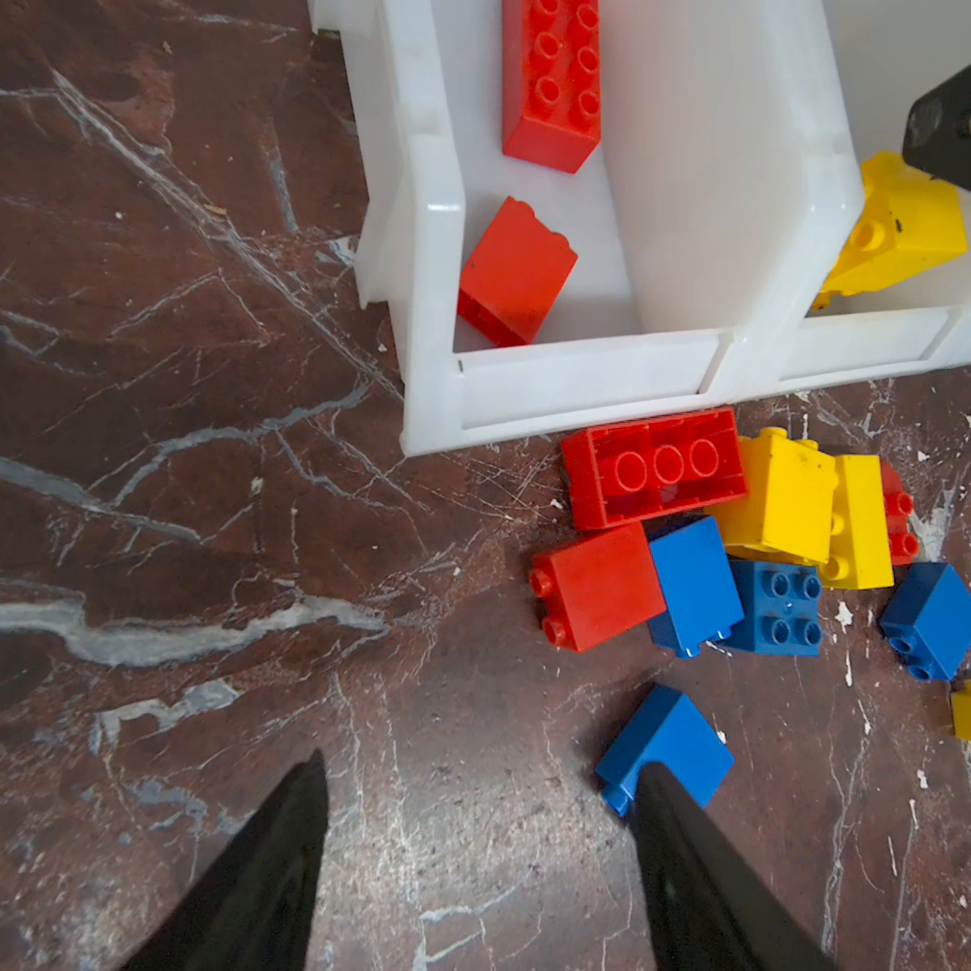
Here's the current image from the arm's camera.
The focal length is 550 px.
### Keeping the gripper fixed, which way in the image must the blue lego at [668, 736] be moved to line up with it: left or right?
Left

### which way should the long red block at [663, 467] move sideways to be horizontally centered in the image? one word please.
Left

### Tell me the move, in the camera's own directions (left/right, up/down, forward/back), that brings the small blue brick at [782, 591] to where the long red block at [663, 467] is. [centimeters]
Left by 4.7 centimeters, up by 4.4 centimeters, back by 0.6 centimeters

